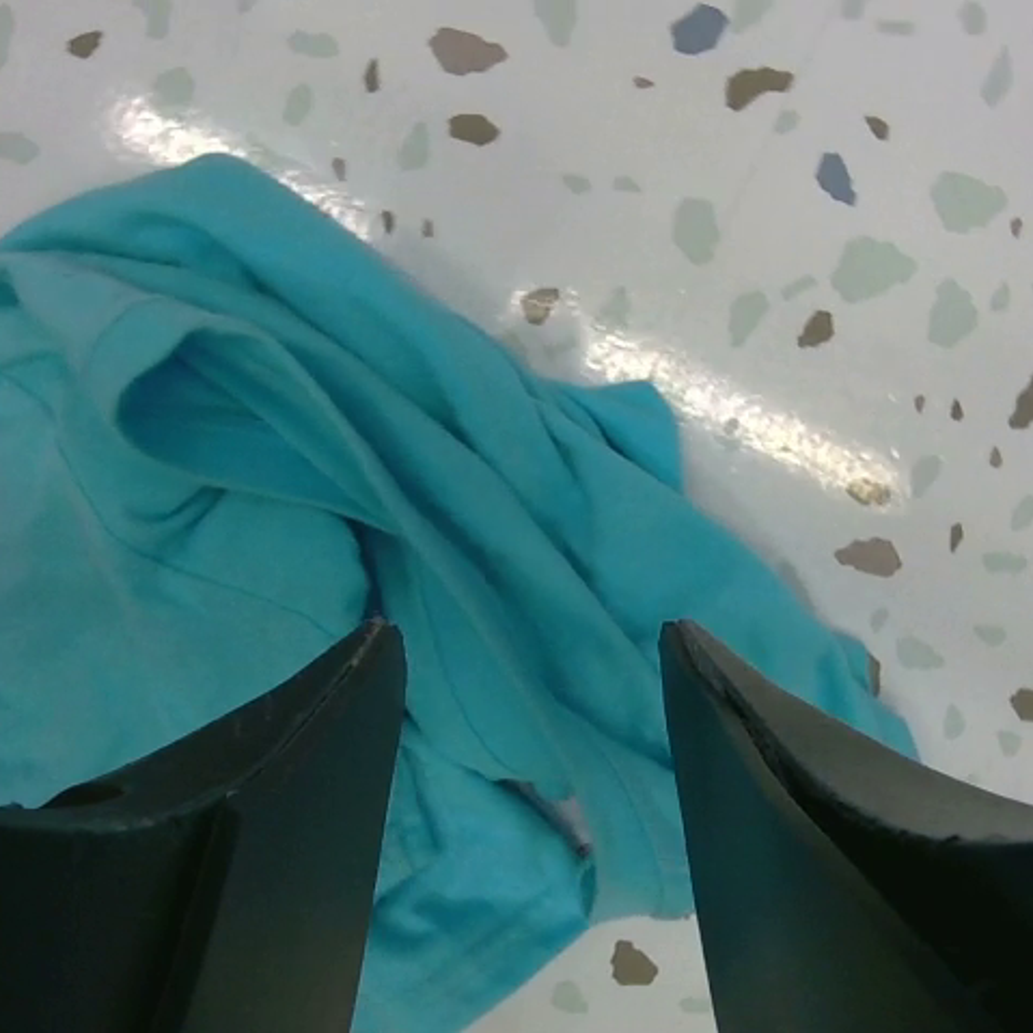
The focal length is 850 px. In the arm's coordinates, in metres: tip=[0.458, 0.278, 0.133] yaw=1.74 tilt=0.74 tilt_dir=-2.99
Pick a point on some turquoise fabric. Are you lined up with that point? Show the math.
Turquoise fabric: at (205, 441)
Going straight down, the gripper lands at: (528, 563)
Offset right in the image ≈ -0.079 m
Offset up in the image ≈ 0.031 m
Image right, in the arm's axes = (cos(yaw), sin(yaw)) = (cos(1.74), sin(1.74)) = (-0.168, 0.986)
Image up, in the arm's axes = (-sin(yaw), cos(yaw)) = (-0.986, -0.168)
Move = offset right × image right + offset up × image up = -0.079 × (-0.168, 0.986) + 0.031 × (-0.986, -0.168) = (-0.017, -0.083) m
New position = tip + move = (0.458, 0.278) + (-0.017, -0.083) = (0.441, 0.195) m
Distance to move = √((-0.017)² + (-0.083)²) = 0.085 m
Lined up (within 0.02 m)? 0.085 ≥ 0.02, so no
